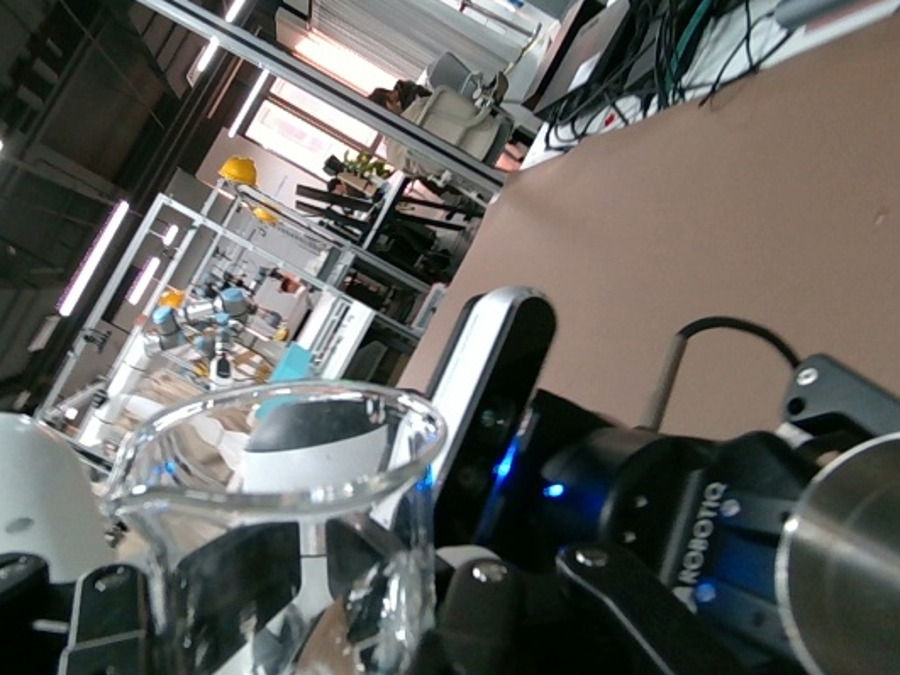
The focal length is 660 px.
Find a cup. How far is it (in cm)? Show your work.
Pixel: (277, 501)
Edge pixels: (131, 528), (431, 528)
Apparent span = 431 - 131 = 300 px
Physical span ≈ 4.8 cm
Distance from the camera = focal length * physical span / apparent span = 660 * 4.8 / 300 = 10.6 cm
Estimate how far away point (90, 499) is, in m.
0.44
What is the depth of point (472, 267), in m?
1.22
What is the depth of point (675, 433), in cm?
47.1
